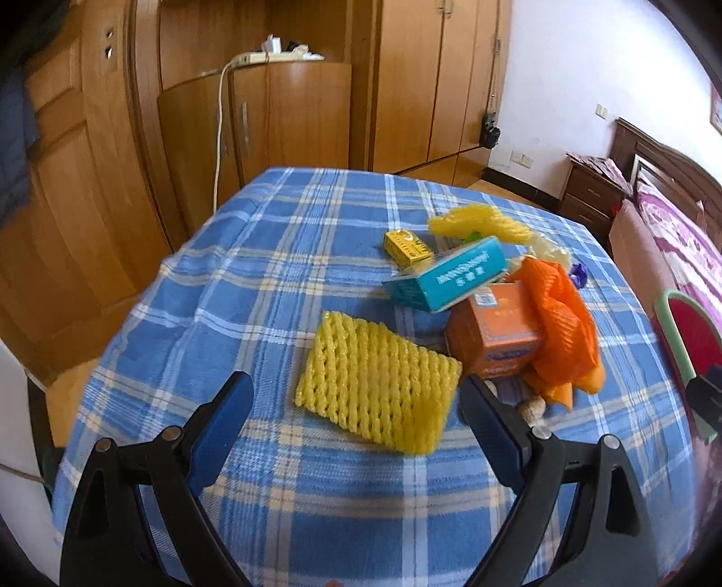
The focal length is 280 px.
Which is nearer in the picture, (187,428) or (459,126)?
(187,428)

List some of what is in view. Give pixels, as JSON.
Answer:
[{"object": "yellow foam net", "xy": [377, 389]}]

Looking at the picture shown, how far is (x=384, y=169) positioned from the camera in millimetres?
886

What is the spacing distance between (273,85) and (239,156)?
0.223 meters

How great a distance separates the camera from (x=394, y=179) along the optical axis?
0.380 metres

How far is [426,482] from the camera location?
11.9 centimetres

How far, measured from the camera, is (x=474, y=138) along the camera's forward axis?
1.411 meters

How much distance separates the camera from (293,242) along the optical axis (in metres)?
0.257

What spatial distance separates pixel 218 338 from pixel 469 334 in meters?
0.159

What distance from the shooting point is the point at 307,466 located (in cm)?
12.4

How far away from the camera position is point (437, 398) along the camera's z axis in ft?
0.424

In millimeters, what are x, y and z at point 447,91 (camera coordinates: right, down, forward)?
(388, -893, 907)

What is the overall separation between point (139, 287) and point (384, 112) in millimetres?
941

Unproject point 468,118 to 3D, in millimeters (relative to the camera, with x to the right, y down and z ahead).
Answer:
(599, -977, 1183)

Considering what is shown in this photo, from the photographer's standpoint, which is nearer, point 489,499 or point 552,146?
point 489,499

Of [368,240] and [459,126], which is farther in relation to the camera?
[459,126]

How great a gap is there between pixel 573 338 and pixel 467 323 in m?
0.062

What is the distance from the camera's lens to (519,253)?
10.65 inches
